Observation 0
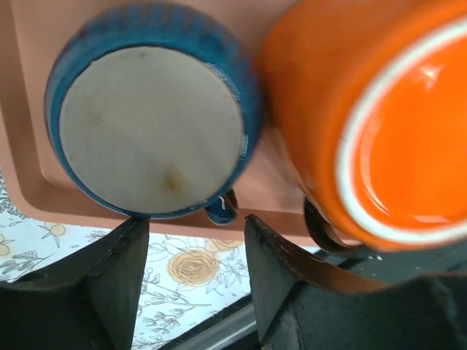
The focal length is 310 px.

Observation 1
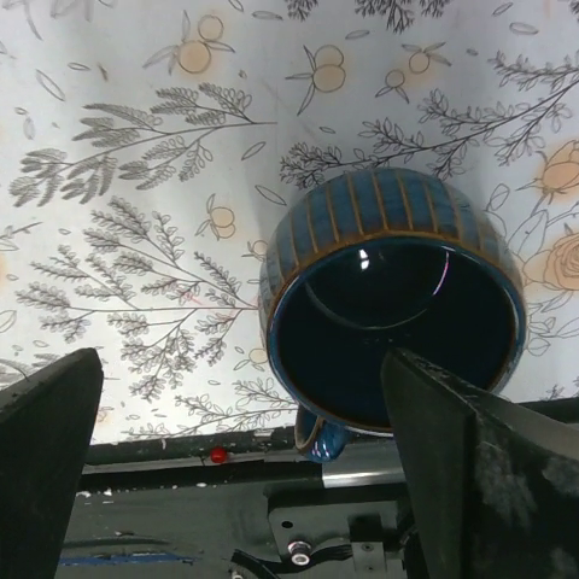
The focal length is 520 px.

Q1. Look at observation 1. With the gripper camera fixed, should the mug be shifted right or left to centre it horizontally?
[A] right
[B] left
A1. [B]

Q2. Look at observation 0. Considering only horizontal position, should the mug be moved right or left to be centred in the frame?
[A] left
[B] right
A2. [B]

